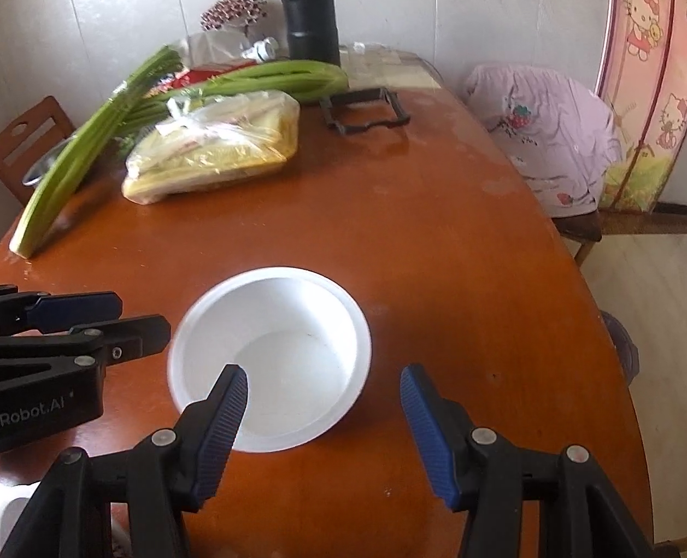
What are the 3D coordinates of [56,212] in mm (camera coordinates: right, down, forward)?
(-402, -97, 338)

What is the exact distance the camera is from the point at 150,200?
0.35 meters

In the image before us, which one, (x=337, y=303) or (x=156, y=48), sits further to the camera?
(x=156, y=48)

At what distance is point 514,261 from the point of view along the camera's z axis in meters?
0.27

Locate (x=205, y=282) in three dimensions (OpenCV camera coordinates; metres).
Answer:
(-0.117, 0.003, 0.267)

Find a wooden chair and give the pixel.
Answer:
(27, 142)

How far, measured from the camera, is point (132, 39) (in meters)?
0.72

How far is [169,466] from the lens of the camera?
64mm

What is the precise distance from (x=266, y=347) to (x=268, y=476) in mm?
85

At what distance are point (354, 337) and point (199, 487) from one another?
11.4cm

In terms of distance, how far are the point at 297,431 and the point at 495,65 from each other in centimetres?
118.1

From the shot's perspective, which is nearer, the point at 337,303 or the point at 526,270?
the point at 337,303

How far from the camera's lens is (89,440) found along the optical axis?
173 millimetres

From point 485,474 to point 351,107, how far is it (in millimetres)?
531

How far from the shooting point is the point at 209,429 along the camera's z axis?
0.08 metres

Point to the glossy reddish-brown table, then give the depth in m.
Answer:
(439, 240), 0.286 m

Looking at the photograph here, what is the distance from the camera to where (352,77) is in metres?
0.60

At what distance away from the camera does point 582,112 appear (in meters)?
0.78

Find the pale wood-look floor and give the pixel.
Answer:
(686, 339)

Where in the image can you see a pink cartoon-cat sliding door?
(658, 66)
